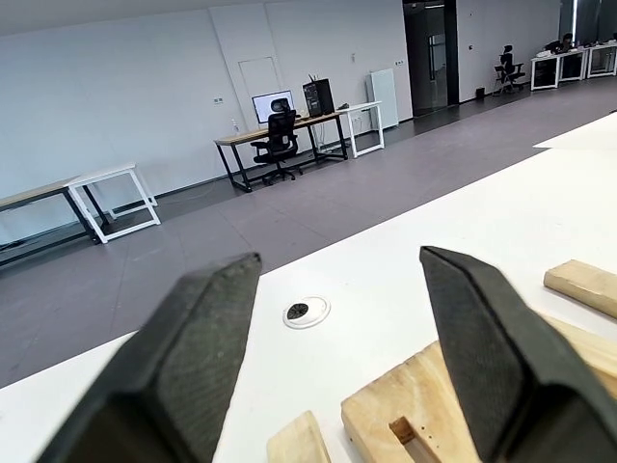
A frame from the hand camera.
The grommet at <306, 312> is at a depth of 15 in.
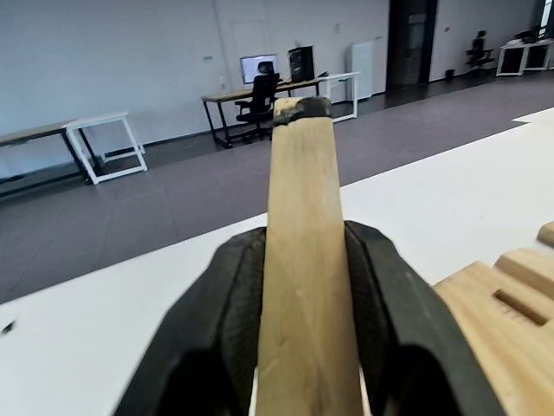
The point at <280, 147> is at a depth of 4 in.
